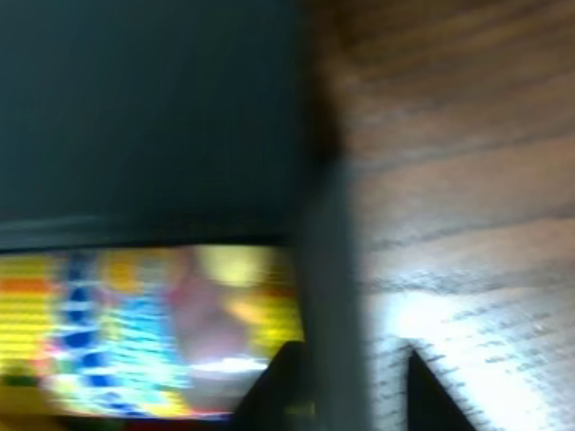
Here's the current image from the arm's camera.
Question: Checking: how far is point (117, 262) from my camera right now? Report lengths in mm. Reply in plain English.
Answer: Maybe 118 millimeters.

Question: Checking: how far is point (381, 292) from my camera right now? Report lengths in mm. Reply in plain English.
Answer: Maybe 166 millimeters.

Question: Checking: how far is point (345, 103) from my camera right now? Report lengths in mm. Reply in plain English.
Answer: Maybe 152 millimeters.

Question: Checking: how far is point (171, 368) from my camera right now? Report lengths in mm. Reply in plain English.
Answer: Maybe 119 millimeters.

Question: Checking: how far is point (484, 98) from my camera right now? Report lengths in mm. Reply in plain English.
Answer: Maybe 143 millimeters.

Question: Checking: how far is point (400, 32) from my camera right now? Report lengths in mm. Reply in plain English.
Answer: Maybe 143 millimeters.

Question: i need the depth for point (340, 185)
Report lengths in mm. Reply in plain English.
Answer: The depth is 159 millimeters.

